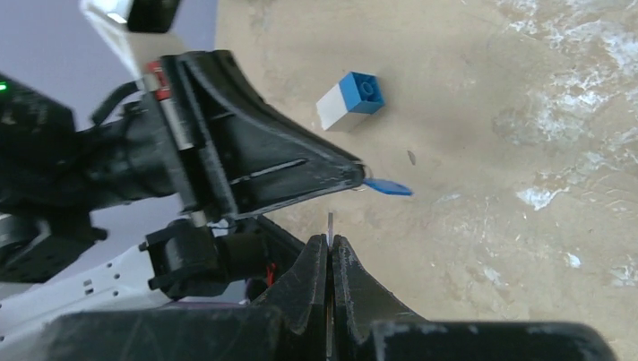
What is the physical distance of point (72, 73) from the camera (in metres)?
0.606

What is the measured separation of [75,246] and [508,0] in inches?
13.83

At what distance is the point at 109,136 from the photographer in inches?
9.70

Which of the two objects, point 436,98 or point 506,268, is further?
point 436,98

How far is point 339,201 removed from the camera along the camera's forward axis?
0.426 meters

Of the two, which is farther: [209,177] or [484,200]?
[484,200]

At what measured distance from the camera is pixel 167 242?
44.3cm

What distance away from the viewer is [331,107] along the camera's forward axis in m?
0.381

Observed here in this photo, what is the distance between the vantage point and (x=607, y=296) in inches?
9.10

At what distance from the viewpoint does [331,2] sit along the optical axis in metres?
0.420

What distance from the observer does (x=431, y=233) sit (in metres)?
0.333

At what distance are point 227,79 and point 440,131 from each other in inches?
7.05

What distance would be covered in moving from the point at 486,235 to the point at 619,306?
0.094 meters

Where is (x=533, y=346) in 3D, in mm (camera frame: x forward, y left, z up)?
(31, -18, -14)

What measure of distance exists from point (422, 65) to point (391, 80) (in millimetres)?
36

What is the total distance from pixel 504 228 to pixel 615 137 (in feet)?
0.305

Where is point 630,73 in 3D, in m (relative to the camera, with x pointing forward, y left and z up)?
(0.220, -0.182, 0.062)

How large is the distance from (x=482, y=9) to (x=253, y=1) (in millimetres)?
353

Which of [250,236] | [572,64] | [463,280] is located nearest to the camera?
[572,64]

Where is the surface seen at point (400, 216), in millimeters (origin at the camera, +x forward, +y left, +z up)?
(358, -76, -33)

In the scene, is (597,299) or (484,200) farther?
(484,200)

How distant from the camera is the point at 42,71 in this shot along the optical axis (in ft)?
1.918

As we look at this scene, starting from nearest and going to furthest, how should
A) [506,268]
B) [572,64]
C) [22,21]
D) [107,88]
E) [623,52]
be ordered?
[623,52] < [572,64] < [506,268] < [22,21] < [107,88]
